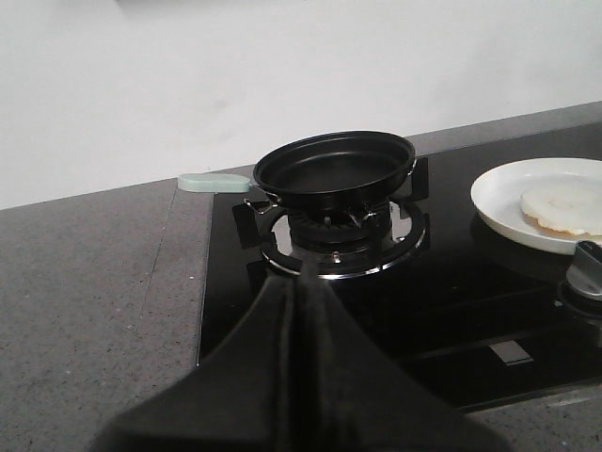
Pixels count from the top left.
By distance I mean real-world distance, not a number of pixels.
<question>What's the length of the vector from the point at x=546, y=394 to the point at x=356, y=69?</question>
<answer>approx. 53.2 centimeters</answer>
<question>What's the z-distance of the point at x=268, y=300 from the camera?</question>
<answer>approx. 10.3 centimeters</answer>
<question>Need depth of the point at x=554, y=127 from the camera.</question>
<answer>approx. 71.5 centimeters</answer>
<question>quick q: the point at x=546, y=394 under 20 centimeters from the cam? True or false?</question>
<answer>false</answer>
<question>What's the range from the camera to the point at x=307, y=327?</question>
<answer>approx. 9.7 centimeters</answer>
